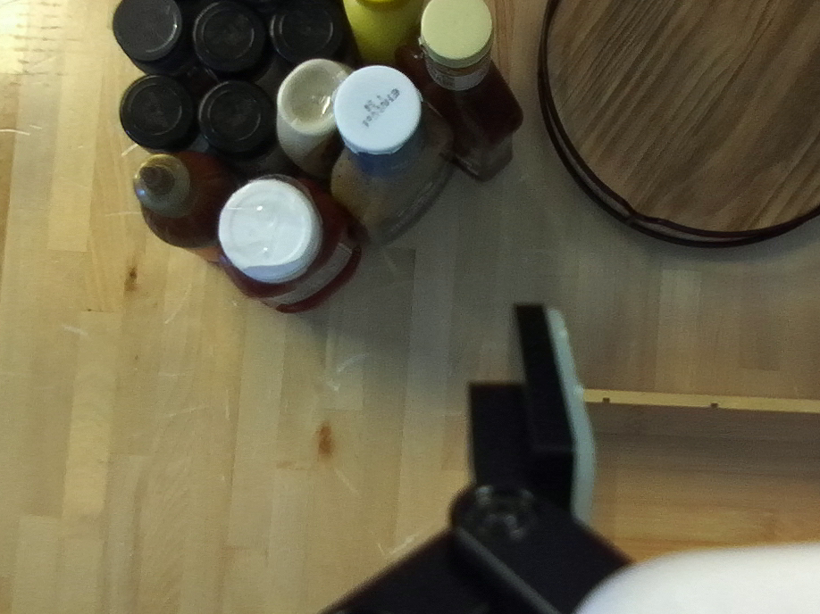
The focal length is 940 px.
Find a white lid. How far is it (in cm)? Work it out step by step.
Pixel: (268, 221)
Endpoints: (230, 196), (310, 265)
Size in the image = √((310 − 230)² + (265 − 196)²) = 106 px
Real size ≈ 5.5 cm
Distance from the camera = focal length × real size ÷ size in the image = 940 × 5.5 ÷ 106 = 48.8 cm
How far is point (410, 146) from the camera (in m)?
0.448
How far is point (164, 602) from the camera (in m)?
0.632
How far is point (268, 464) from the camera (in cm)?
63.7
